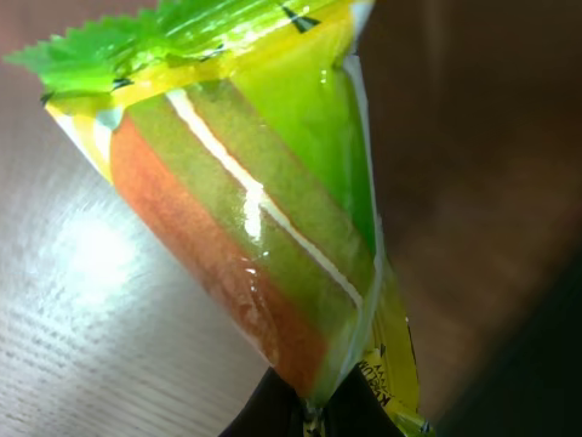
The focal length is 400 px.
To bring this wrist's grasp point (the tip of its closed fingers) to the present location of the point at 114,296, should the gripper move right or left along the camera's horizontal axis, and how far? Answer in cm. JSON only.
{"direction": "left", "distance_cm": 6.4}

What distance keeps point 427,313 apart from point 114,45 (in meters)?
0.14

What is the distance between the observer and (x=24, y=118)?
0.399 feet

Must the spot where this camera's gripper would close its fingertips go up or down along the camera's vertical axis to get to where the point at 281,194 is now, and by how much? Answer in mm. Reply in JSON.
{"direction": "up", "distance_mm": 39}

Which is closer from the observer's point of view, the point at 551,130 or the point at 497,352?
the point at 551,130

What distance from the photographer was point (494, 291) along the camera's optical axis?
0.14 m

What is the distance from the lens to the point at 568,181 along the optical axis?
0.440 feet

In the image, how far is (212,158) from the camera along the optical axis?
97 mm

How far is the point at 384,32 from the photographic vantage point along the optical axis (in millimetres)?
119

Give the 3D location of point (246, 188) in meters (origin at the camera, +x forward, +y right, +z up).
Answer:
(0.096, -0.011, 0.007)

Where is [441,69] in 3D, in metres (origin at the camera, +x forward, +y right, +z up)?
(0.123, 0.048, 0.047)

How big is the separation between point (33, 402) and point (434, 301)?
0.15 m

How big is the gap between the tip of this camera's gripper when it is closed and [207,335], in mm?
59

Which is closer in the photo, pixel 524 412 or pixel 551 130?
pixel 551 130

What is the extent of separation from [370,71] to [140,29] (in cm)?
6.8

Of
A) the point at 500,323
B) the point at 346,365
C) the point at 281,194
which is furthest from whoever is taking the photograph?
the point at 500,323

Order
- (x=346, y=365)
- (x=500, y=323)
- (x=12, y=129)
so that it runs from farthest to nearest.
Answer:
(x=500, y=323) → (x=12, y=129) → (x=346, y=365)

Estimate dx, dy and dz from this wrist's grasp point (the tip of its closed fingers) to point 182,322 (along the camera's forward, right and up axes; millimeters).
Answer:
(46, -42, -3)

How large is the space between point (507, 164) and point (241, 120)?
0.09m

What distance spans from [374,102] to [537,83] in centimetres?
5.6

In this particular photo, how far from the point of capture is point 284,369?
0.07 meters

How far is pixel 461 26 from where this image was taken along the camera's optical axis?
0.392ft

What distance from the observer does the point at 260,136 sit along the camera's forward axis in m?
0.10

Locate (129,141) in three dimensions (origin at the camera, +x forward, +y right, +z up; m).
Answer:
(0.100, -0.040, 0.019)

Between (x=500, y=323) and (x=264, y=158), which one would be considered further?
(x=500, y=323)

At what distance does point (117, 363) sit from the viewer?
0.14m

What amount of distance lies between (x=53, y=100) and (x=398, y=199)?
0.11 metres
